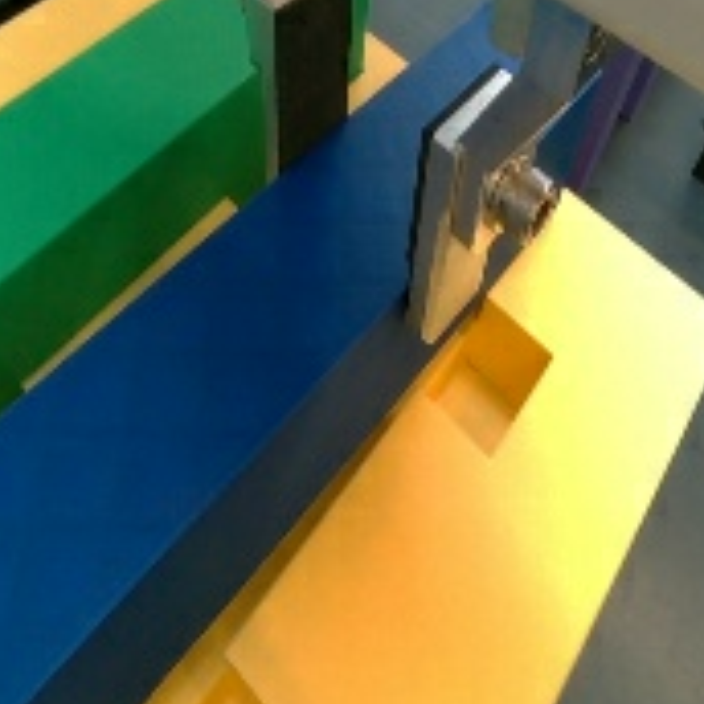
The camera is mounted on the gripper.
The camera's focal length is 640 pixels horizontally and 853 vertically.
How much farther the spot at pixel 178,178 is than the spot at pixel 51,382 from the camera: 56 millimetres.
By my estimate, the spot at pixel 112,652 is 99 millimetres from the camera.
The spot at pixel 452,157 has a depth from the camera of 106 millimetres.
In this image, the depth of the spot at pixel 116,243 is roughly 161 millimetres.
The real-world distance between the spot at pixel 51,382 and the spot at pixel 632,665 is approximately 178 millimetres.
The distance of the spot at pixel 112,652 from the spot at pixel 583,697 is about 148 millimetres.
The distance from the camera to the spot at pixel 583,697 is 193 millimetres.
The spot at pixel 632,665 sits 198 millimetres from the camera.
